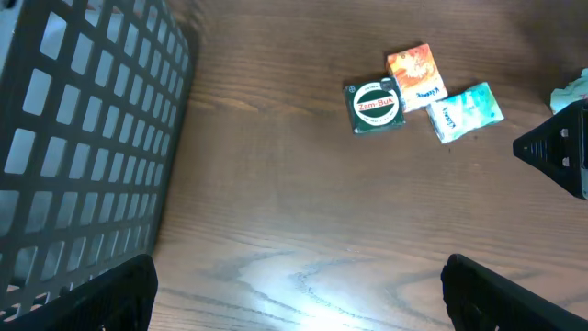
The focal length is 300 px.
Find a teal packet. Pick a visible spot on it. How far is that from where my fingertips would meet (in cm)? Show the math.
Where the fingertips would meet: at (293, 271), depth ≈ 9.5 cm
Teal packet: at (469, 110), depth ≈ 35.4 cm
Ahead = object depth - fingertip depth = 35.4 - 9.5 = 25.9 cm
Right of the fingertips ≈ 20.7 cm
Down from the fingertips ≈ -10.0 cm
Total distance = √(ahead² + right² + down²) = √(25.9² + 20.7² + (-10.0)²) = 34.6 cm
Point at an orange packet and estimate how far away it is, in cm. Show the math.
Position in the image: (411, 63)
Edge pixels: (405, 51), (426, 104)
Size in the image = √((426 - 405)² + (104 - 51)²) = 57 px
Real size ≈ 7.3 cm
Depth = focal length × real size / size in the image = 300 × 7.3 / 57 = 38.4 cm
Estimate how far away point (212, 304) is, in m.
0.380
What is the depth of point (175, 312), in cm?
38.1
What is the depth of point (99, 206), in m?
0.245
